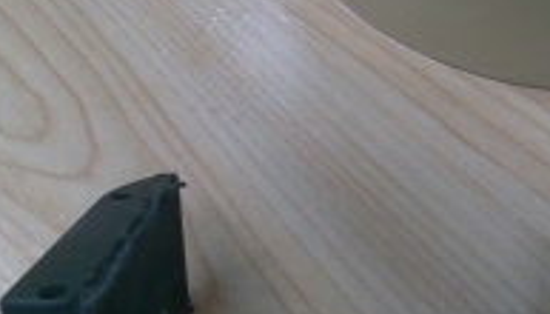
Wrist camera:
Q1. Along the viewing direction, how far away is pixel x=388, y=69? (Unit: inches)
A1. 5.0 inches.

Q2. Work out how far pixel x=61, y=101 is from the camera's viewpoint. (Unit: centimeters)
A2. 13.0 centimeters.

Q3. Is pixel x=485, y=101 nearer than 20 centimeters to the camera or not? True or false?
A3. True.

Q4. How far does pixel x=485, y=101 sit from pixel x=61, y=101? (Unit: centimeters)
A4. 8.5 centimeters.

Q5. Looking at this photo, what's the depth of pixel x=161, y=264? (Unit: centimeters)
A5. 8.0 centimeters.

